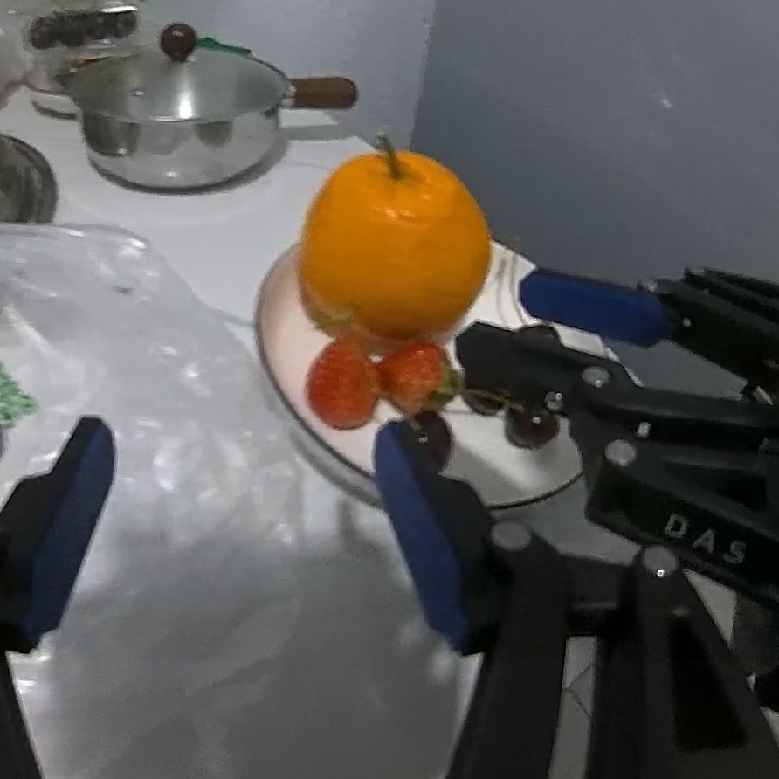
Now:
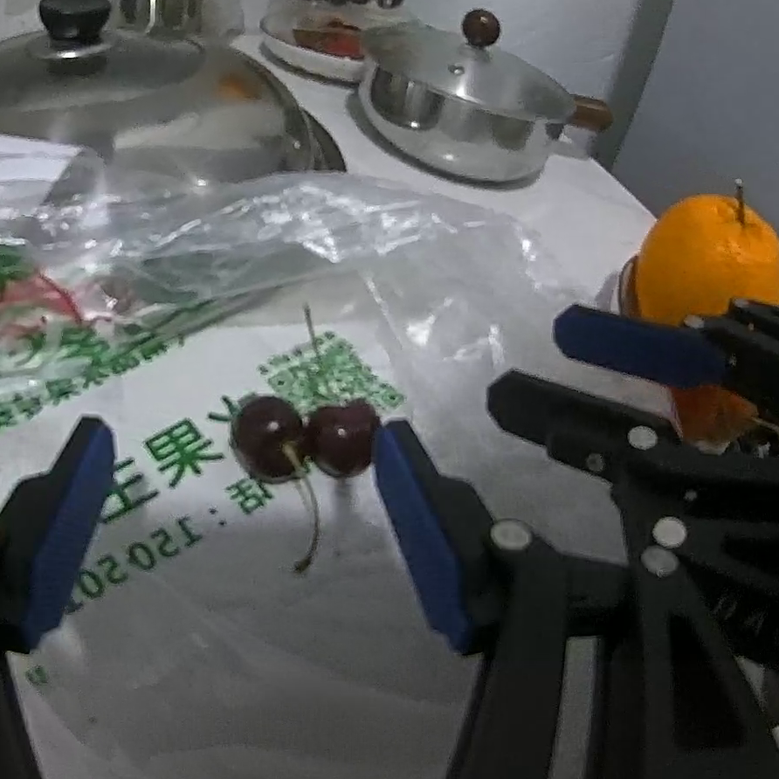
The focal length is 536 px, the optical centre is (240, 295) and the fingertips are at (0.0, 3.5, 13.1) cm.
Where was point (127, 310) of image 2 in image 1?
out of view
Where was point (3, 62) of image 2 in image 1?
out of view
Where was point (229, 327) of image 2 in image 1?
out of view
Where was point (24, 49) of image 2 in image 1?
out of view
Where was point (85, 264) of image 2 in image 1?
out of view
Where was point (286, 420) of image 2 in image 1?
out of view
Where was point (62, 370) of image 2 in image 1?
out of view
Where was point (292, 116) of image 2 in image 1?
[3, 170]
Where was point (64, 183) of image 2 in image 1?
out of view
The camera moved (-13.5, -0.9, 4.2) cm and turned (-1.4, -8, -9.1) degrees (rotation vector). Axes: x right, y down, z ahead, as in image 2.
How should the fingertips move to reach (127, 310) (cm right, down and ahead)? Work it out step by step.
Same point in image 1: out of view, so can't triangulate
Depth by eye ~ 20.3 cm
Right of the camera = (x - centre x) * depth / focal length = (127 - 240) * 20.3 / 536 = -4.3 cm
Down from the camera = (y - centre y) * depth / focal length = (310 - 295) * 20.3 / 536 = 0.6 cm
Offset = (right, down, depth) - fingertips = (-4.3, 0.6, 20.3) - (0.0, 3.5, 13.1) = (-4.3, -2.9, 7.2) cm
Would closing now pinch that exact spot? no
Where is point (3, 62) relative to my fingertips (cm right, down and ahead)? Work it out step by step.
Same point in image 1: out of view, so can't triangulate
Depth by eye ~ 27.0 cm
Right of the camera ~ -13.9 cm
Down from the camera ~ -13.6 cm
Offset = (right, down, depth) - fingertips = (-13.9, -13.6, 27.0) - (0.0, 3.5, 13.1) = (-13.9, -17.1, 13.9) cm
Would closing now pinch that exact spot? no
